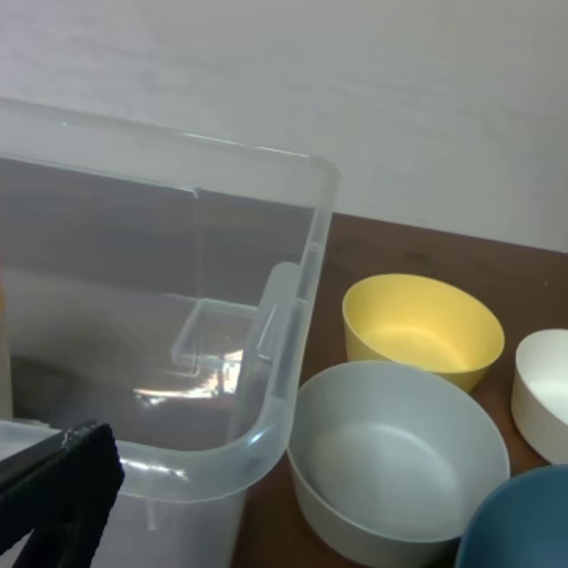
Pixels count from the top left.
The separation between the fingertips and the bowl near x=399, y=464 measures 22.2 centimetres.
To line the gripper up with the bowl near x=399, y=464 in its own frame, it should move 2.5 centimetres to the right and 15.3 centimetres down.
